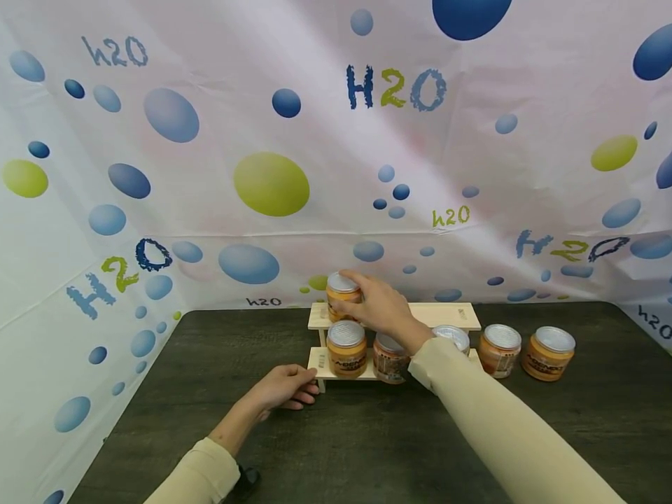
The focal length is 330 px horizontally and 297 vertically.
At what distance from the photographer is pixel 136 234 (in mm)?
628

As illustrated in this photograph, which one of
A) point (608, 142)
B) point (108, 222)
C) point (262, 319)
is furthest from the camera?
point (262, 319)

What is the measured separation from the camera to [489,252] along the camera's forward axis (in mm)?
640

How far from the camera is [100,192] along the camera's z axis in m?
0.554

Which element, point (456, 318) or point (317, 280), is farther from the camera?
point (317, 280)

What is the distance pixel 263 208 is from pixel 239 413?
346mm

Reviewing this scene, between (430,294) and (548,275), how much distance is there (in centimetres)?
24.8

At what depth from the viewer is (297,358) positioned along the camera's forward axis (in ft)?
2.147

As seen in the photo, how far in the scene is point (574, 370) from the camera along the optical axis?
60.3cm

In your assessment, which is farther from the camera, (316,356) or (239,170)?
(316,356)

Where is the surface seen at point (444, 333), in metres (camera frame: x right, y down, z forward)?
(0.169, 0.140, 0.511)

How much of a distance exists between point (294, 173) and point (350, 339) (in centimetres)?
30.0

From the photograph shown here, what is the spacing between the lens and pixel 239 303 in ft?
2.533

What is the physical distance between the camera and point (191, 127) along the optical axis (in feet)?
1.553

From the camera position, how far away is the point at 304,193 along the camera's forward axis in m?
0.542

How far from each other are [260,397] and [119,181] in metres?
0.447

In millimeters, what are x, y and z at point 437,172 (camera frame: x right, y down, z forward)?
(166, -143, 534)

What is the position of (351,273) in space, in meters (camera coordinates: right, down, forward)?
(0.025, 0.037, 0.530)

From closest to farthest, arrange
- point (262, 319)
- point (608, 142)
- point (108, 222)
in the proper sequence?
point (608, 142)
point (108, 222)
point (262, 319)

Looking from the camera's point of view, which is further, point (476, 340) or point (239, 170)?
point (476, 340)

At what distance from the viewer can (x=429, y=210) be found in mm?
561

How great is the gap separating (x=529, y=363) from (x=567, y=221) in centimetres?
28.4

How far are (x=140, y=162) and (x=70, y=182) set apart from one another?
10.9 centimetres
